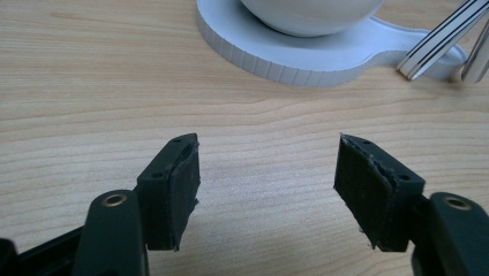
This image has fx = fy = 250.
[request] From the camera, how far is the spot at pixel (x=279, y=71)? (Unit: cm)
[reply] 18.4
[request] Distance of the spot at pixel (x=238, y=73) from the lens? (Unit: cm)
[reply] 18.9
[request] Is it the spot at pixel (x=177, y=56) or the spot at pixel (x=91, y=75) that's closer to the camera?
[reply] spot at pixel (x=91, y=75)
[request] Estimate the distance from the camera to the spot at pixel (x=192, y=75). (Unit: cm)
[reply] 18.0
[request] i need the depth for the spot at pixel (x=345, y=107)
(Unit: cm)
[reply] 18.7
